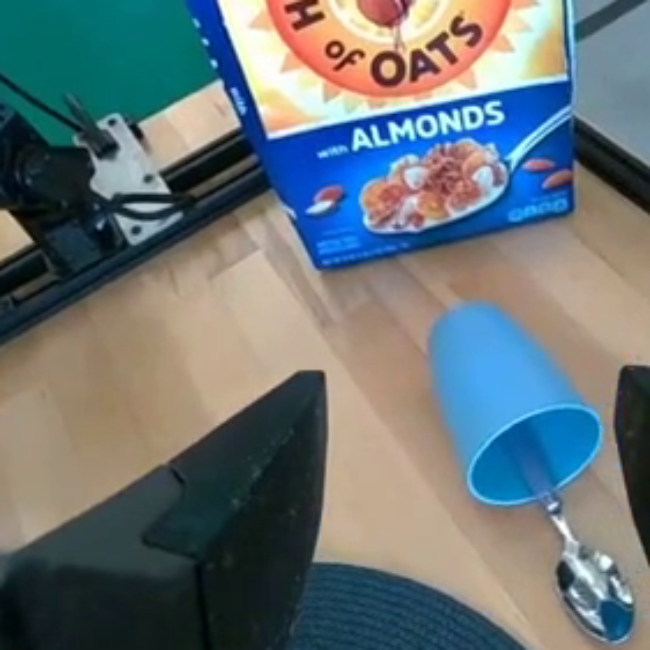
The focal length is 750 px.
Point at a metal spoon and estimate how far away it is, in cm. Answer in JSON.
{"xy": [593, 588], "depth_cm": 37.6}
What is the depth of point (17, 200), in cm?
53.3
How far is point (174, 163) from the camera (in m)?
0.673
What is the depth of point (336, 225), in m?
0.542
